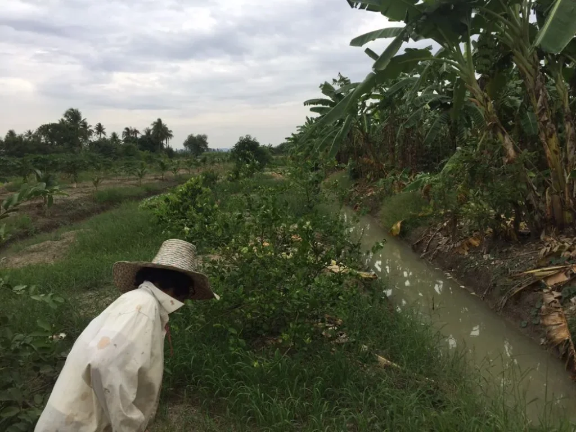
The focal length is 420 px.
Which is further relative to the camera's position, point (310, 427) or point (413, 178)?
point (413, 178)

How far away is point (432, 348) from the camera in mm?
3141

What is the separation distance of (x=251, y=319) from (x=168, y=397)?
71cm

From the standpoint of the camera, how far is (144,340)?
63.1 inches

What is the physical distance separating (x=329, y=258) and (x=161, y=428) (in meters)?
1.50

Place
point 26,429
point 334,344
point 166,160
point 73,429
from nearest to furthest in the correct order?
point 73,429 → point 26,429 → point 334,344 → point 166,160

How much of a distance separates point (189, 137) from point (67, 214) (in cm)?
4345

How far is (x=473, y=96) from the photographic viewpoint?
4766 mm

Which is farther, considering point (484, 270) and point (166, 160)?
point (166, 160)

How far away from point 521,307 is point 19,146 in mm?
32672

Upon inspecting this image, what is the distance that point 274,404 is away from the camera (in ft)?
7.43

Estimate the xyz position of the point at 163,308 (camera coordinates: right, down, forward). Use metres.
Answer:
(-0.55, 0.40, 1.82)

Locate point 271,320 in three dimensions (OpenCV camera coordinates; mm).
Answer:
(-115, 755, 2996)

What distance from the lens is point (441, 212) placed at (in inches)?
216

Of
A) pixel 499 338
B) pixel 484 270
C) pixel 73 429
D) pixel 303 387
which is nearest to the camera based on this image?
pixel 73 429

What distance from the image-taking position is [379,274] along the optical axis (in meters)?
5.80

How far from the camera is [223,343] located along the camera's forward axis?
2840 millimetres

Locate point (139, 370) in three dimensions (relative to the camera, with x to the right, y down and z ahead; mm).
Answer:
(-566, 592, 1590)

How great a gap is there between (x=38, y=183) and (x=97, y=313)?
2.13m

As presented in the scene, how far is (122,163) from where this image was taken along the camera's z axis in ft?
78.5

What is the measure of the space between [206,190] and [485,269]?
10.5ft

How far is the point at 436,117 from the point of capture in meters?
7.84
